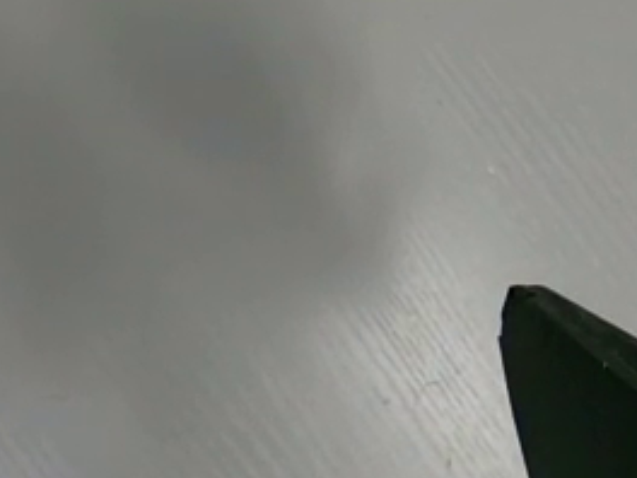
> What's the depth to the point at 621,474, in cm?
10.8 centimetres
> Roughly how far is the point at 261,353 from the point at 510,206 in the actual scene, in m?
0.100 metres
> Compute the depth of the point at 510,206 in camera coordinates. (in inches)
13.1 inches
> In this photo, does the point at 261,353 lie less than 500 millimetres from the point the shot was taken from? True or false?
True
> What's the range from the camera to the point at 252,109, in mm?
325 millimetres
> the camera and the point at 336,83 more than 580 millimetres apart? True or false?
False
